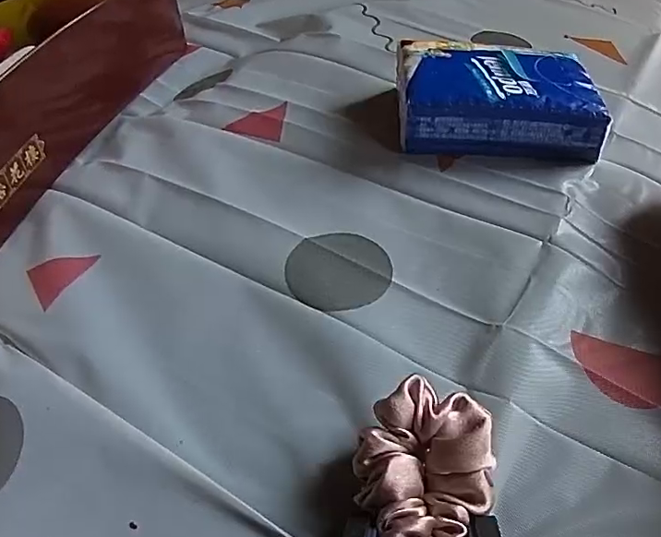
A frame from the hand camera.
farther from viewpoint the surface at x=432, y=188 vs the surface at x=466, y=28: The surface at x=466, y=28.
farther from viewpoint the surface at x=354, y=345 vs the surface at x=570, y=186: The surface at x=570, y=186.
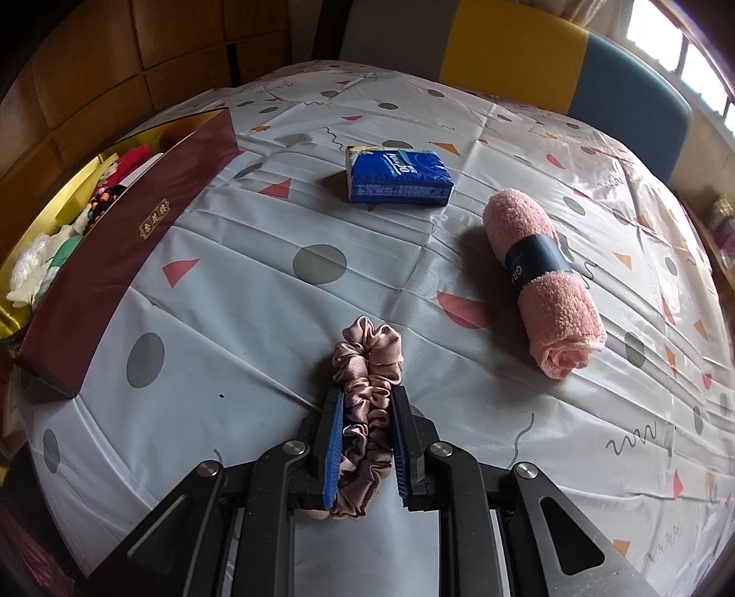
farther from viewpoint the surface at x=461, y=271 vs the surface at x=517, y=446: The surface at x=461, y=271.
farther from viewpoint the surface at x=144, y=365 vs the surface at x=314, y=440: The surface at x=144, y=365.
